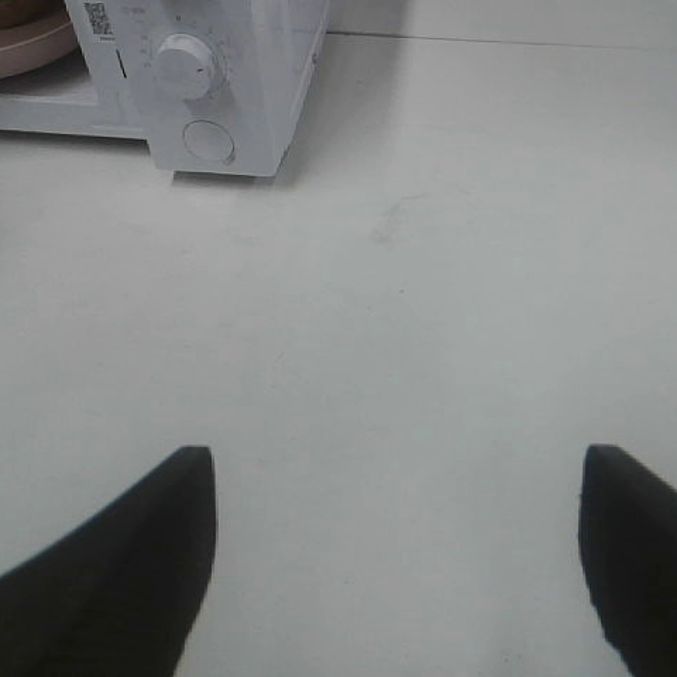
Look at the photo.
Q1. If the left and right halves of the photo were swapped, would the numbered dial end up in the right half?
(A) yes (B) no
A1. A

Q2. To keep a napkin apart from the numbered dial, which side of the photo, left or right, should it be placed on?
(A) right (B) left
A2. A

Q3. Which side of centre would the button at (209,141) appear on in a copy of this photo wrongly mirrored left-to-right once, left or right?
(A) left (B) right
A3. B

